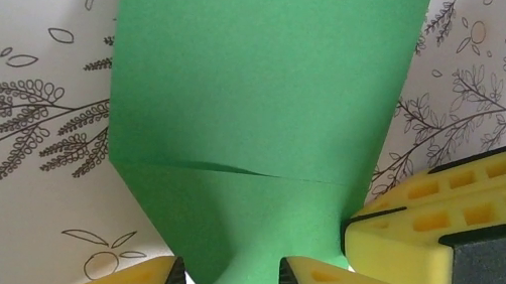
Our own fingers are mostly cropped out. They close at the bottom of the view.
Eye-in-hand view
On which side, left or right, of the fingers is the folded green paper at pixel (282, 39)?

Right, as far as I can tell.

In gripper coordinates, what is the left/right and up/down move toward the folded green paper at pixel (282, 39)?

Shift 1 centimetre to the right and 5 centimetres up.

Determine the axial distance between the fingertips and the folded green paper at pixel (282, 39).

4 centimetres or so.

